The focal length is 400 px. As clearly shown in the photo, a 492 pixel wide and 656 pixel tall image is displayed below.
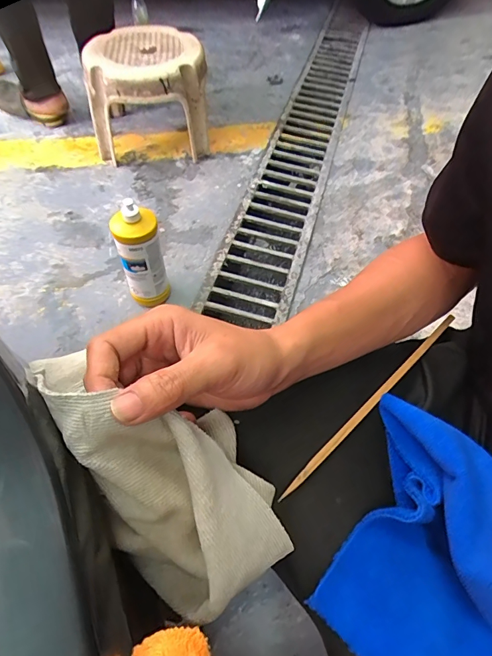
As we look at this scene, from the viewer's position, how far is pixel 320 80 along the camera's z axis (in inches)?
55.79

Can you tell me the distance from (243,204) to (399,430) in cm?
81.8

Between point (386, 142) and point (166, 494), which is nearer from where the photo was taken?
point (166, 494)

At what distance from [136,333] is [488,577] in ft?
0.95

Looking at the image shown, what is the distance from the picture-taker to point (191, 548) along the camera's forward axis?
10.01 inches

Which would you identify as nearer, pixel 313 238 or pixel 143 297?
pixel 143 297

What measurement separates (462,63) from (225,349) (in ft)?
5.45

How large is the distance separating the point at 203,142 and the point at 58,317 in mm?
638

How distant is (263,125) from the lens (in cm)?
125.8

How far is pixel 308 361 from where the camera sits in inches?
12.23

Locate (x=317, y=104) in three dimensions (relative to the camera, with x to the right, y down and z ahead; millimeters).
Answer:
(241, -750, 1352)

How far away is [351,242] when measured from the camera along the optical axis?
0.99m

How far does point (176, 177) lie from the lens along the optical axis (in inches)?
44.12

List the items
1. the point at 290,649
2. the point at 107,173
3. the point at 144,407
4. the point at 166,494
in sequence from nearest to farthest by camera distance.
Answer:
the point at 144,407 → the point at 166,494 → the point at 290,649 → the point at 107,173

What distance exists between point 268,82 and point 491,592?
150.5cm

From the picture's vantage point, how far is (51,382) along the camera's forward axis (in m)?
0.33

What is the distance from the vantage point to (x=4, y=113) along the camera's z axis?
121.0cm

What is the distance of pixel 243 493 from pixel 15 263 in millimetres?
860

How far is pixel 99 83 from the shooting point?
98.0 cm

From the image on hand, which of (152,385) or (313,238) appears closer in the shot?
(152,385)

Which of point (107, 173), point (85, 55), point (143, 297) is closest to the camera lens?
point (143, 297)

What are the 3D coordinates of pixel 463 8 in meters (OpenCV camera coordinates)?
(0.802, -1.178, 1.491)

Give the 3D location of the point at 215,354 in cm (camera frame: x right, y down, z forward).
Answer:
(-1.8, 1.6, 24.4)
